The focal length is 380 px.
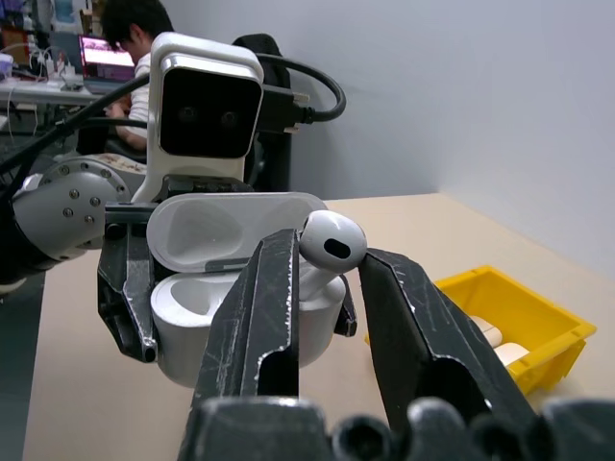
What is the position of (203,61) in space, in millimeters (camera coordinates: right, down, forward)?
(-38, -65, 145)

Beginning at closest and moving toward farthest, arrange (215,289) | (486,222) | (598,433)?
(598,433) → (215,289) → (486,222)

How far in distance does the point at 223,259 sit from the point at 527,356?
286 mm

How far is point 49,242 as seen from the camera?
0.227 m

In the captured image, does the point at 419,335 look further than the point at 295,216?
No

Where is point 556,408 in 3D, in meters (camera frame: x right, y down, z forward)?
(0.032, 0.023, 0.048)

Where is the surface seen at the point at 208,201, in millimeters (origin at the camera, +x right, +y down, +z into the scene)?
(-30, -9, 123)

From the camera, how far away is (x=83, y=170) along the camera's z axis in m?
0.221

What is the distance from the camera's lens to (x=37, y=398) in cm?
26.8

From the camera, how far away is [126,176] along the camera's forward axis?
0.231 metres

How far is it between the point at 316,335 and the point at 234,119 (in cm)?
9.6

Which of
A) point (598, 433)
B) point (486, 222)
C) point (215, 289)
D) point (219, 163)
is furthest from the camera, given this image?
point (486, 222)

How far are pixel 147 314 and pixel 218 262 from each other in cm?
3.0

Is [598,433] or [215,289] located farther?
[215,289]

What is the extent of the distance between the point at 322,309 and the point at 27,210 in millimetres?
198

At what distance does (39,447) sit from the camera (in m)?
0.238

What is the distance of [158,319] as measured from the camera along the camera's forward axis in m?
0.099

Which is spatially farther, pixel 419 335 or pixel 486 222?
pixel 486 222

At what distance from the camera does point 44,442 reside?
24.1 centimetres

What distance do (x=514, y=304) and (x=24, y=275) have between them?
43.0 centimetres

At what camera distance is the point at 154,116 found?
0.492ft

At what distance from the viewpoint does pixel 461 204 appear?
817 mm
